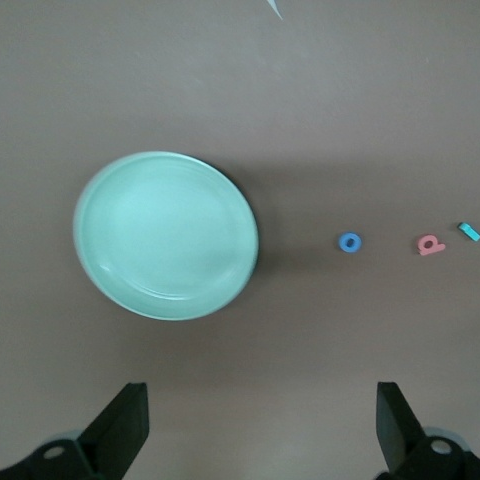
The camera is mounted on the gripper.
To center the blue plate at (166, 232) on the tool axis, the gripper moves 0.132m to the left and 0.051m up.
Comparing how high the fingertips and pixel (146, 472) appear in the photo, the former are higher.
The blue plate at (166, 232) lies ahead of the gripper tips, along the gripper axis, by 0.292m.
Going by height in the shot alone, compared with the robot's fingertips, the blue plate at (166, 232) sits higher.
